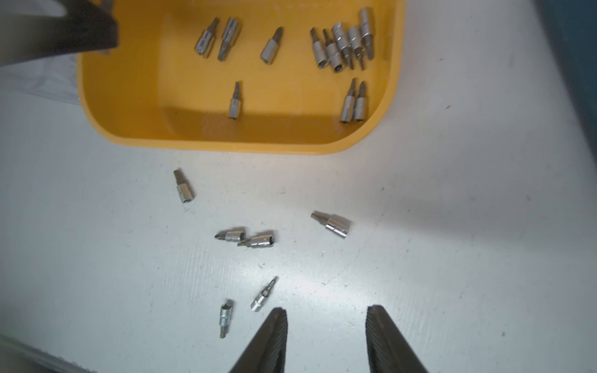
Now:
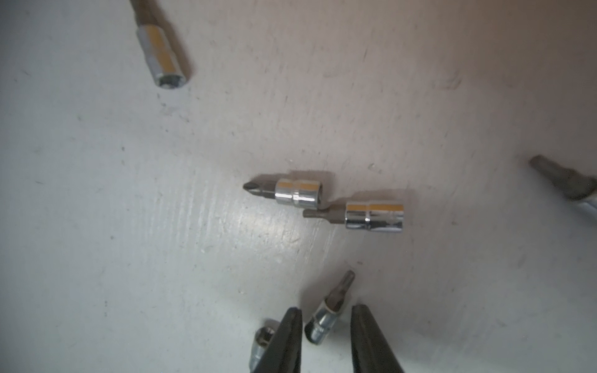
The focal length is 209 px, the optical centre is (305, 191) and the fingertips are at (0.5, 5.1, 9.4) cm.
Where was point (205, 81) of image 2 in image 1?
[200, 198]
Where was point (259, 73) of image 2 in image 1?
[219, 194]
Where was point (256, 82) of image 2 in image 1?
[218, 197]
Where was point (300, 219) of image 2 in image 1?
[237, 247]
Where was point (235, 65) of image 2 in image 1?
[210, 192]
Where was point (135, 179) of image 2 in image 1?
[171, 239]
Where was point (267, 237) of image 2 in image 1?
[225, 258]
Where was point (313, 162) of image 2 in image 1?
[241, 223]
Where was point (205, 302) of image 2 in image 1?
[199, 295]
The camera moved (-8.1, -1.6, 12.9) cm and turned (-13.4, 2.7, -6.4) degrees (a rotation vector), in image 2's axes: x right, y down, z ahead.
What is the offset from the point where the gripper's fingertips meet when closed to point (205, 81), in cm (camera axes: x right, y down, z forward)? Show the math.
In image 1: (200, 198)
Lens distortion: small, but non-square pixels can throw off triangulation
Depth ≈ 8.4 cm
Right of the camera ≈ -4.1 cm
Down from the camera ≈ -4.2 cm
Offset = (right, down, depth) - fingertips = (-4.1, -4.2, 8.4) - (0.5, 5.1, 9.4) = (-4.6, -9.3, -1.0) cm
Between the fingers? no
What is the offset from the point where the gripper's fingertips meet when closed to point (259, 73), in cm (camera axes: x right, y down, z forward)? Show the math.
In image 1: (219, 194)
Lens distortion: small, but non-square pixels can throw off triangulation
Depth ≈ 8.1 cm
Right of the camera ≈ -1.8 cm
Down from the camera ≈ -4.3 cm
Offset = (right, down, depth) - fingertips = (-1.8, -4.3, 8.1) - (0.5, 5.1, 9.4) = (-2.3, -9.4, -1.3) cm
Between the fingers? no
